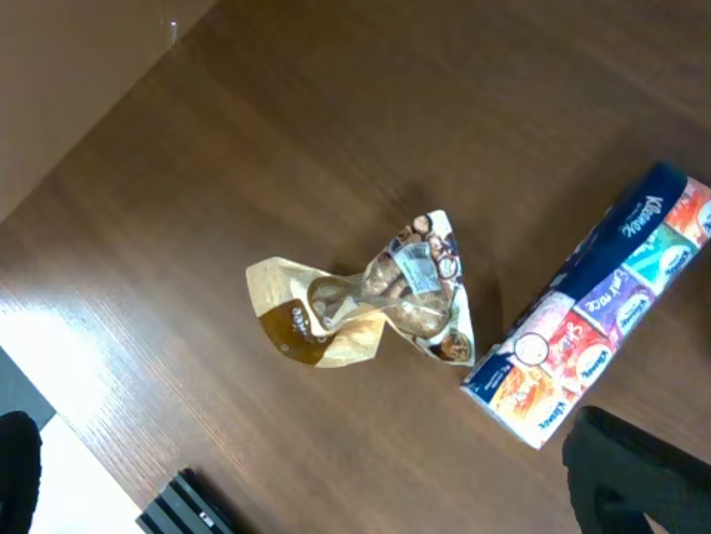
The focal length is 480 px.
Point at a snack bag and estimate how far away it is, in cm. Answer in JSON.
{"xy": [322, 312], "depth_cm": 43.7}
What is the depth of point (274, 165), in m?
0.527
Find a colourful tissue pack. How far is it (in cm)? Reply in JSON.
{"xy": [539, 370], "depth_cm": 39.3}
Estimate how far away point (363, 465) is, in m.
0.452
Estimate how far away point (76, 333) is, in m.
0.516
